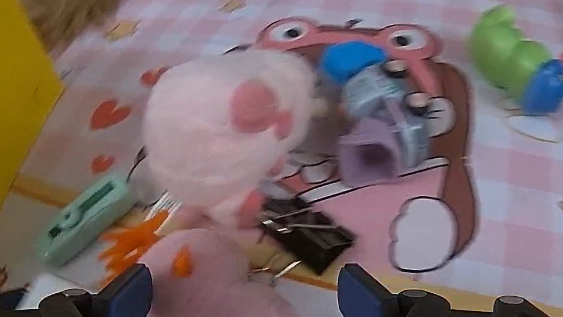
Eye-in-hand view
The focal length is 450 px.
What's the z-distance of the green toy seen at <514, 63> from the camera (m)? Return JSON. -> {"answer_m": 0.230}
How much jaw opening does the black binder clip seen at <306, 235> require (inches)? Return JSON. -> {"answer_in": 1.0}
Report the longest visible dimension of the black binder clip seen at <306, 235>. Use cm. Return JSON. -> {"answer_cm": 4.6}
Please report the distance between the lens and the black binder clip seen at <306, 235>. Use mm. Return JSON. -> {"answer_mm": 207}
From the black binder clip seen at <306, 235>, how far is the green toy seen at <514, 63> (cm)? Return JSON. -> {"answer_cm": 16.9}
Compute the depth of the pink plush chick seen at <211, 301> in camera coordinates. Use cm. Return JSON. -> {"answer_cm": 12.3}
